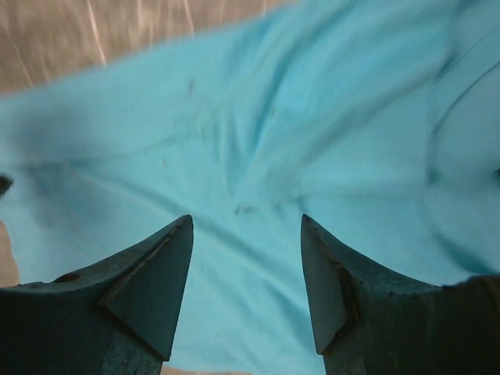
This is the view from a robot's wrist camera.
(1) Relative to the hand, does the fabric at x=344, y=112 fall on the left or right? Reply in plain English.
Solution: Relative to the end effector, the fabric at x=344, y=112 falls on the right.
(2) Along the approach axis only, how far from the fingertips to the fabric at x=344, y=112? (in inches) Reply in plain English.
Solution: The along-axis distance from the fingertips to the fabric at x=344, y=112 works out to 3.7 inches.
